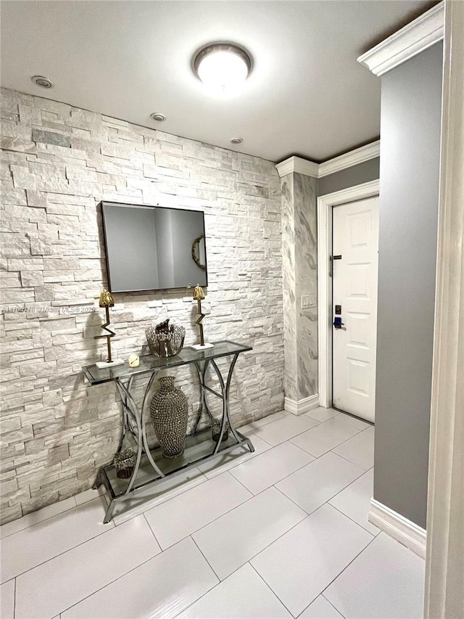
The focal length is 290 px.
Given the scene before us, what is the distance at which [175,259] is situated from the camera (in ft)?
7.16

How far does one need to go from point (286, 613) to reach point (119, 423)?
139 centimetres

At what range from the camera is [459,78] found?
54 cm

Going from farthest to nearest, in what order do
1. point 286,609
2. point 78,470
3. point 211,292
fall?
point 211,292 → point 78,470 → point 286,609

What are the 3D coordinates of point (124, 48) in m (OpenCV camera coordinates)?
(-0.50, -1.21, 1.34)

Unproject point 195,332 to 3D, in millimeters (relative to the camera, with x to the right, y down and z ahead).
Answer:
(-296, 188, 2338)

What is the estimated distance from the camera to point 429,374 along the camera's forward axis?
1.34 metres

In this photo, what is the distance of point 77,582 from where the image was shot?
135cm

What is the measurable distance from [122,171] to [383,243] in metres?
1.68

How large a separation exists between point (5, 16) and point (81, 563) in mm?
2444

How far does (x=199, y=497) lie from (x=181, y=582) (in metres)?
0.52

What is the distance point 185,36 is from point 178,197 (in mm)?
996

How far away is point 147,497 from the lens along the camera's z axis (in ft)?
6.04

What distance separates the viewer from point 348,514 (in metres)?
1.67

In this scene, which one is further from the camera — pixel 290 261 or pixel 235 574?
pixel 290 261

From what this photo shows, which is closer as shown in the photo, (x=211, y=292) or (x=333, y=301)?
(x=211, y=292)

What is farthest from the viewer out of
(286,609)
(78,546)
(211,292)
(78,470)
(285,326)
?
(285,326)

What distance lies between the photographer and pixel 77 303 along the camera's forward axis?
1815mm

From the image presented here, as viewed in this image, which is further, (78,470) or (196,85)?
(78,470)

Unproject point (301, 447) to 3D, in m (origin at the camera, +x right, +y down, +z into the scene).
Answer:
(0.56, 1.11, 2.33)

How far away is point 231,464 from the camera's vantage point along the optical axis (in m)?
2.15

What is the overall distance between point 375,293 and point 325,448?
1.41 metres

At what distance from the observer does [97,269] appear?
1.89 m
